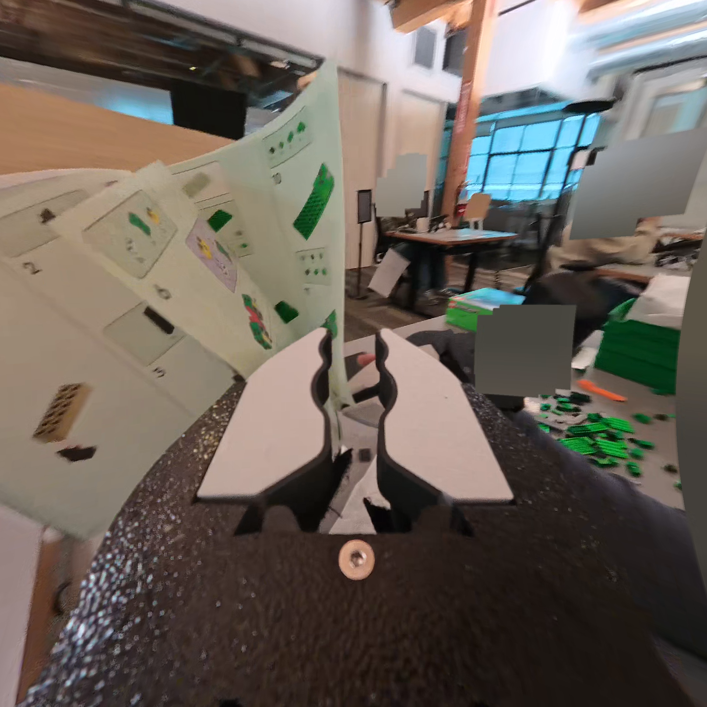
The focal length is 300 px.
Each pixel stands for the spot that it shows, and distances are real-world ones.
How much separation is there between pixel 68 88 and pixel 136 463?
12.587 feet

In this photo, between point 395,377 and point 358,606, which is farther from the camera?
point 395,377

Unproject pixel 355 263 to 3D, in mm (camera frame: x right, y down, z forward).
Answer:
(33, -1450, 4776)

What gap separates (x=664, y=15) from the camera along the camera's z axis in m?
3.128

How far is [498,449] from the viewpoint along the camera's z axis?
0.240 ft

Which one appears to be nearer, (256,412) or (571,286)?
(256,412)

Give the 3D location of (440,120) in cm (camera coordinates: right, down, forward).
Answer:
(139.1, -370.9, 471.6)

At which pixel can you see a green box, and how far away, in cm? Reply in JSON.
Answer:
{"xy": [463, 312], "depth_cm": 85.4}

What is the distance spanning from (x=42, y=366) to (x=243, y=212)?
153 mm

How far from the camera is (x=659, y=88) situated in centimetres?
455.6

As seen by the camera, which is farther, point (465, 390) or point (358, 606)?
point (465, 390)

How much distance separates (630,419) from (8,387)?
2.517 feet

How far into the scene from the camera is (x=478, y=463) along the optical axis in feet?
0.230

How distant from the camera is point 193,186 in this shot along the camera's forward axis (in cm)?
23.2

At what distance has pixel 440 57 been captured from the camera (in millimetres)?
4211

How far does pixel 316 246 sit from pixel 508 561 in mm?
171

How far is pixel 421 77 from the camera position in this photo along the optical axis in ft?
13.724

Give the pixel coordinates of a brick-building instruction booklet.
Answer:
(183,291)

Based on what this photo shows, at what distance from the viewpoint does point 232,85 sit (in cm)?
314.8
